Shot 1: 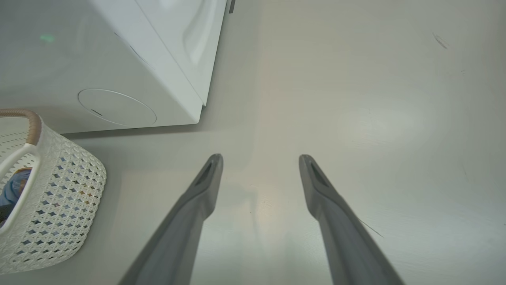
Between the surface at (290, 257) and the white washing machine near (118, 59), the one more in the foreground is the white washing machine near (118, 59).
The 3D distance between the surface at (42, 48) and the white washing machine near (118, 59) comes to 8.2 centimetres.
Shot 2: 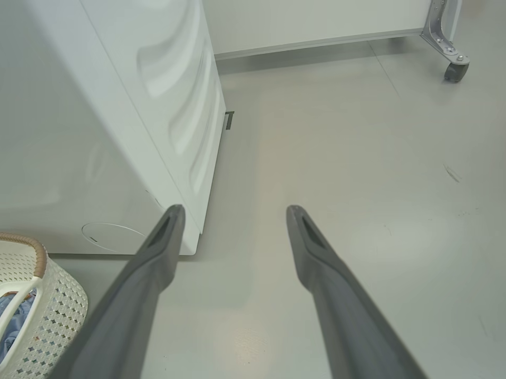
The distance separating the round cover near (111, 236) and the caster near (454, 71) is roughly 88.1 centimetres.
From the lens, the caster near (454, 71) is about 71.3 centimetres away.
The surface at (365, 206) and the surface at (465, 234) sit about 15.2 centimetres from each other.
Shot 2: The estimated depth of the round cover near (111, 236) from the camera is 37.8 centimetres.
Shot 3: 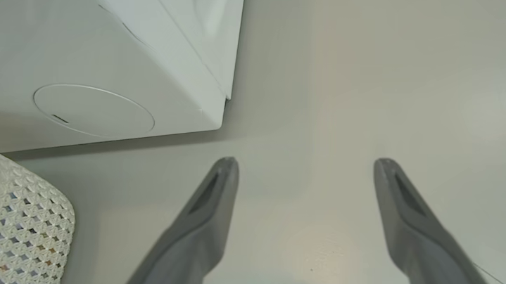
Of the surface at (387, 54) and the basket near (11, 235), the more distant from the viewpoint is the surface at (387, 54).
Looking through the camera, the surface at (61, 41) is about 28.1 centimetres away.
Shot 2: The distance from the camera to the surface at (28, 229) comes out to 36.4 centimetres.
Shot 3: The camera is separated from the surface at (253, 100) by 44.4 centimetres.
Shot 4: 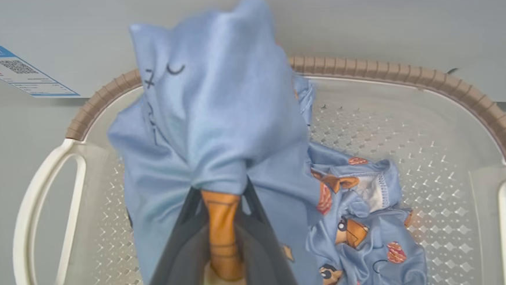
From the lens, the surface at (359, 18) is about 18.1 centimetres away.
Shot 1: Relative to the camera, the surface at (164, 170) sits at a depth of 35.6 centimetres.
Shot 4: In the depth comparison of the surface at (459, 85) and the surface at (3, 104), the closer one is the surface at (459, 85).
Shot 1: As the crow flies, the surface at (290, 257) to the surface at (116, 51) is 32.4 centimetres.
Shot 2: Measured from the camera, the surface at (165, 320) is 38.1 centimetres away.
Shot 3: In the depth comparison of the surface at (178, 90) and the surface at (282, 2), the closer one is the surface at (178, 90).
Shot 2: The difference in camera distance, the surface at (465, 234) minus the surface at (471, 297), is 6.7 centimetres.
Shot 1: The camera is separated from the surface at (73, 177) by 29.3 centimetres.
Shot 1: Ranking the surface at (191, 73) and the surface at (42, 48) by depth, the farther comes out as the surface at (191, 73).
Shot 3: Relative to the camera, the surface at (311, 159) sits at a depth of 37.3 centimetres.
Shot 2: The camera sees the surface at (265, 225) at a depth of 49.1 centimetres.
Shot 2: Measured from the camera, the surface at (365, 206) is 49.5 centimetres away.
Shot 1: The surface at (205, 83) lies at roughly 38.5 centimetres from the camera.
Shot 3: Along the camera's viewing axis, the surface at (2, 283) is 31.7 centimetres out.
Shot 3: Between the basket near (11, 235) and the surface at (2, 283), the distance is 4.2 centimetres.
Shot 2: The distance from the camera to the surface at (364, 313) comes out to 6.5 centimetres.
